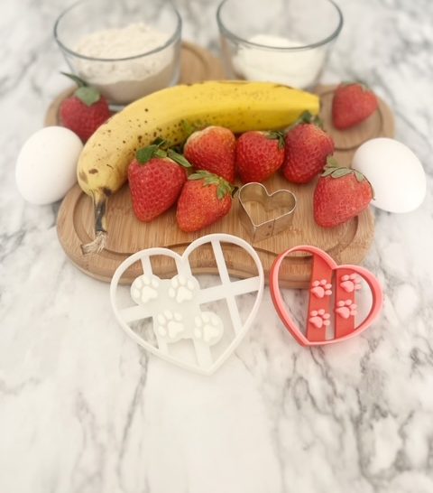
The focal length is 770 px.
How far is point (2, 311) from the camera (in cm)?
48.8
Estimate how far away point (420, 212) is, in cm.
53.9
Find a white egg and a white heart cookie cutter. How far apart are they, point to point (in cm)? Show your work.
White egg: at (48, 164), depth ≈ 51.2 cm
White heart cookie cutter: at (186, 304), depth ≈ 47.9 cm
Offset in the image plane ≈ 13.0 cm
Depth offset = 51.2 − 47.9 = 3.3 cm
Straight-line distance = √(offset in the image plane² + depth offset²) = √(13.0² + 3.3²) = 13.4 cm
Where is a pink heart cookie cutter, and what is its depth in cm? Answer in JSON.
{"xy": [324, 298], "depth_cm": 48.0}
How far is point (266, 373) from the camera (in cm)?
46.3
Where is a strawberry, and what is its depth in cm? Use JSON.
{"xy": [155, 181], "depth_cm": 49.0}
